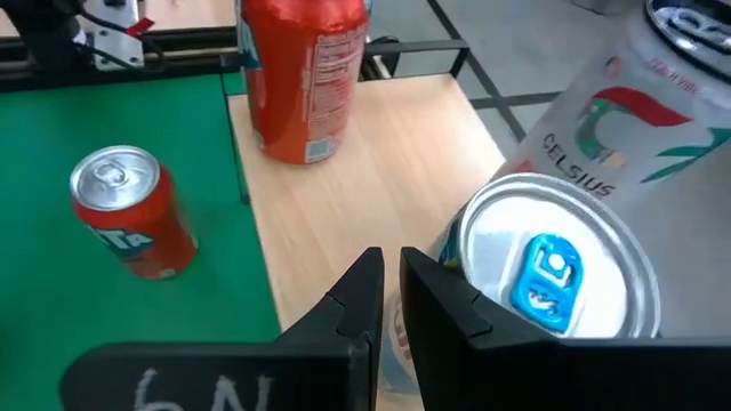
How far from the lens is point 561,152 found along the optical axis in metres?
0.158

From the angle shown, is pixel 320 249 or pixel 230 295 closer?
pixel 320 249

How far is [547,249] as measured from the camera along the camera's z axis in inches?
4.05

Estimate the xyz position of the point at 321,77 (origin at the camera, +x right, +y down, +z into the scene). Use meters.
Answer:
(-0.021, -0.063, 0.187)

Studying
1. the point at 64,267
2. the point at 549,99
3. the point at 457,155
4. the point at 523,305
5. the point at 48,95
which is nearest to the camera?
the point at 523,305

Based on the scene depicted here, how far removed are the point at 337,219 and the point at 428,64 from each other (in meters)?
1.862

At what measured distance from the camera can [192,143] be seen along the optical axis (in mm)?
423

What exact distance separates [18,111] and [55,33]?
0.097 m

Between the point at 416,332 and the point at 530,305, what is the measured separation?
1.21 inches

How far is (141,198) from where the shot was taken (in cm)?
24.9

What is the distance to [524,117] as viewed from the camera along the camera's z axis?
1811 millimetres

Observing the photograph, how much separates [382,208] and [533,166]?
10.3 cm

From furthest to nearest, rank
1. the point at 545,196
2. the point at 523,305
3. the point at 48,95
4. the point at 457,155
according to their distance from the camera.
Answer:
the point at 48,95
the point at 457,155
the point at 545,196
the point at 523,305

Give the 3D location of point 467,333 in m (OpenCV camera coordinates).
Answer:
(0.017, 0.022, 0.061)

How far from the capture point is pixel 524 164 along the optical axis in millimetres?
180

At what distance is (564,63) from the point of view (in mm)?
2130

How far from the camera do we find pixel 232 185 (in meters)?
0.404

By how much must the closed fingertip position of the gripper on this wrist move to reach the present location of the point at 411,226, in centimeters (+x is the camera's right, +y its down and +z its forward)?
(2.1, -0.2, 13.6)

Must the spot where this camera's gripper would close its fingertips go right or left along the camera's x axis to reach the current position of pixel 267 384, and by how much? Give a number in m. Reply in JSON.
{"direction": "left", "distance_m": 0.019}

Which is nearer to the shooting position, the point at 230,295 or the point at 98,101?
the point at 230,295

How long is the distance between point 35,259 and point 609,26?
3.123 m

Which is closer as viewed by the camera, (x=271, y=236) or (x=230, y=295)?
(x=271, y=236)

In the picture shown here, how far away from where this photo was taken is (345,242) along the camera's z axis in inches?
9.07

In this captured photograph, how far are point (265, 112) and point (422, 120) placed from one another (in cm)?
13.4

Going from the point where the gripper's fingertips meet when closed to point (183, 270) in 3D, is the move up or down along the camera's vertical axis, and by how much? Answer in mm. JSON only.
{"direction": "down", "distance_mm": 45}

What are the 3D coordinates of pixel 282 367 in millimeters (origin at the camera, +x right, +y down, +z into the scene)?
(-7, 15, 33)

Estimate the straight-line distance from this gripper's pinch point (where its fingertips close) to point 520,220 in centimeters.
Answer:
3.8
